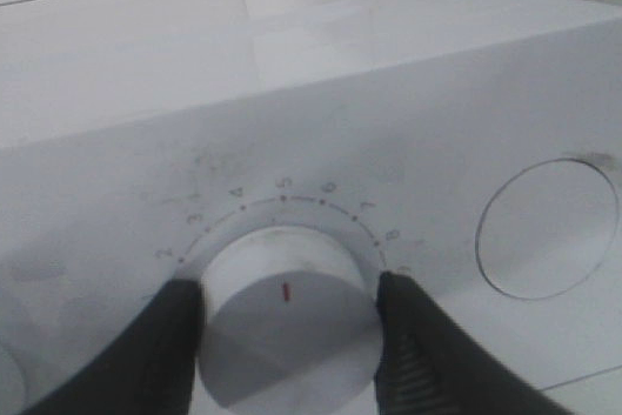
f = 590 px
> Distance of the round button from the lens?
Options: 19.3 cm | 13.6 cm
13.6 cm
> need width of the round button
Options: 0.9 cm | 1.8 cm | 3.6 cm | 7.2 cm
3.6 cm
